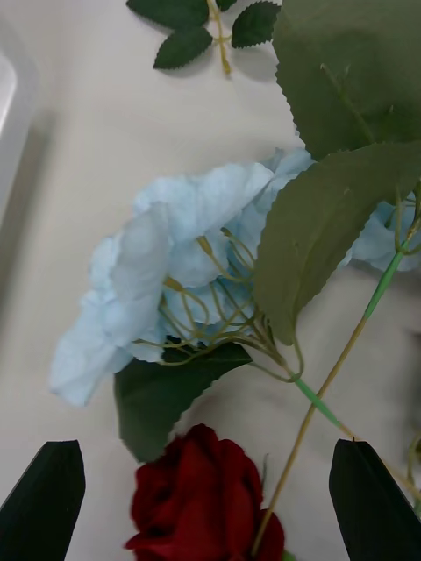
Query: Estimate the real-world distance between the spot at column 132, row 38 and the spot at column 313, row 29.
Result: 5.9in
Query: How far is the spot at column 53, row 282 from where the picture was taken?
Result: 9.1in
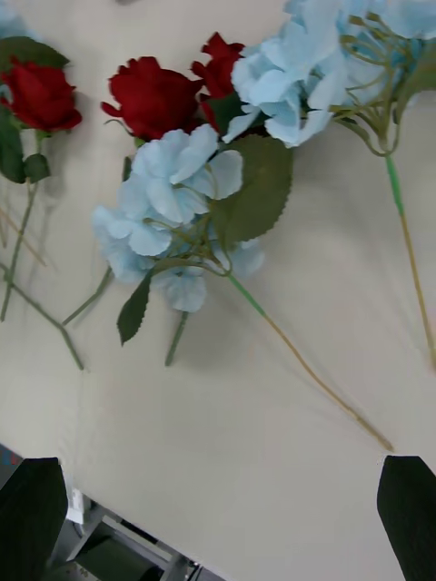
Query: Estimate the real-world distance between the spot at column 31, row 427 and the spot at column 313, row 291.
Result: 17.3in
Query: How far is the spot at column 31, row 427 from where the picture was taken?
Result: 19.7in
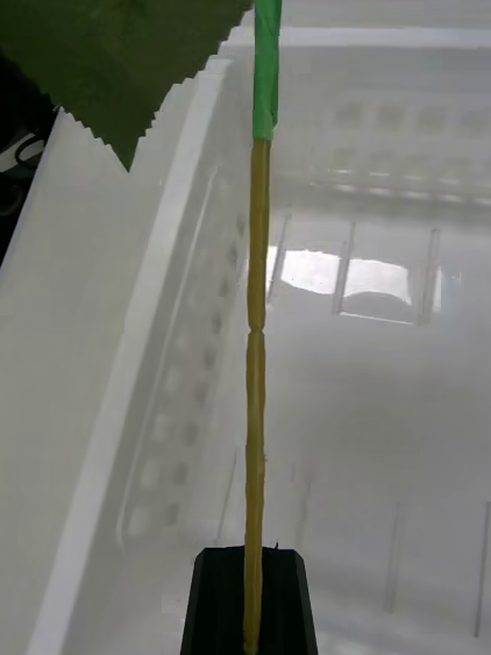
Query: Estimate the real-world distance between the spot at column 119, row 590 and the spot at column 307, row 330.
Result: 7.7in
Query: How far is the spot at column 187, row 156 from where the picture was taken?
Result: 10.4in
